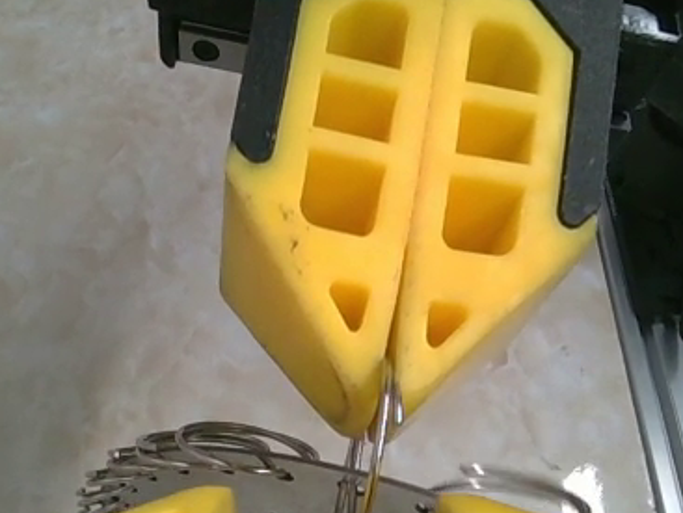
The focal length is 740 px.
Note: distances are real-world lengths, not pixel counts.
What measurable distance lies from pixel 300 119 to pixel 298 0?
18 millimetres

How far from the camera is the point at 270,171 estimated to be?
95mm

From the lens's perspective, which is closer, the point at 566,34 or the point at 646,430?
the point at 566,34

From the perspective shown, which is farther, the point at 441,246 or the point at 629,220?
the point at 629,220

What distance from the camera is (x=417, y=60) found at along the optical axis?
0.331ft

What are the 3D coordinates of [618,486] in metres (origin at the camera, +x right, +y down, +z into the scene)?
(0.138, 0.114, 0.363)

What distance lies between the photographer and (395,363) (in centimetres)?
9.2

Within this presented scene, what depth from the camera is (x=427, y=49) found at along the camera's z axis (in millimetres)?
101

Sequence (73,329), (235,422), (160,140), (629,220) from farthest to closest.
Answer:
(160,140)
(629,220)
(73,329)
(235,422)

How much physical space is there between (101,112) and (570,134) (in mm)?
481

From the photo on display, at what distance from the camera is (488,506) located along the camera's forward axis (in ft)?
0.279

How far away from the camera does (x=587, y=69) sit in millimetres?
104

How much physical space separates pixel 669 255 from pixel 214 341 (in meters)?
0.276

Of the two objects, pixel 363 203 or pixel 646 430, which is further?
pixel 646 430

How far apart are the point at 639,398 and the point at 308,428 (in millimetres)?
179

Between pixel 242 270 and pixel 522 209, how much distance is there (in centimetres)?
3.9

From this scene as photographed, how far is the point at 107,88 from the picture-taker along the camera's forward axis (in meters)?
0.545

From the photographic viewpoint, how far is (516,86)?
0.108 meters

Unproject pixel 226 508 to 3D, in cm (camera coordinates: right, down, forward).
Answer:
(-1.4, 3.0, 8.6)

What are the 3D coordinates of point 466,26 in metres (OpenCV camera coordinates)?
(0.018, -0.032, 0.104)

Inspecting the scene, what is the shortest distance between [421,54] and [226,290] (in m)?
0.045

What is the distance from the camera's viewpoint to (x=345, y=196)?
0.333 feet

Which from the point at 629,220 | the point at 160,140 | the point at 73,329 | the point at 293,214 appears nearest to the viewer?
the point at 293,214
